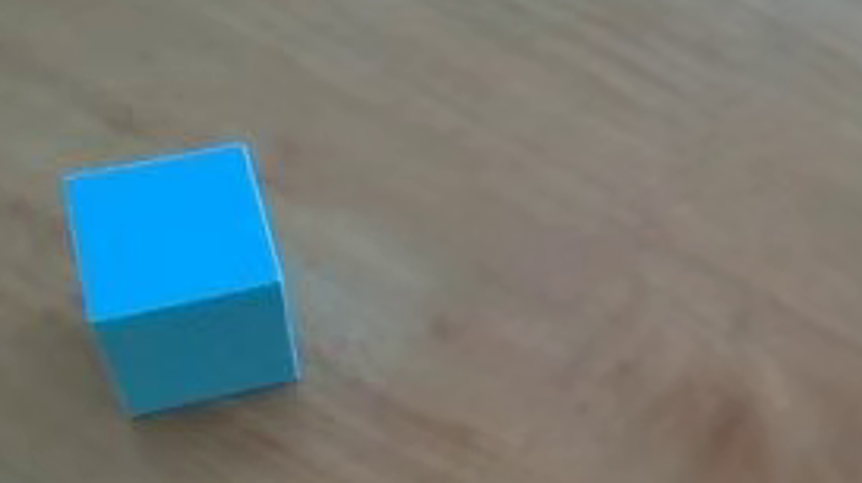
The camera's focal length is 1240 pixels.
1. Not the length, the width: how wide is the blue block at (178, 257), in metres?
Approx. 0.030m.
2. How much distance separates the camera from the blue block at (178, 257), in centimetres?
Approx. 19.4cm.
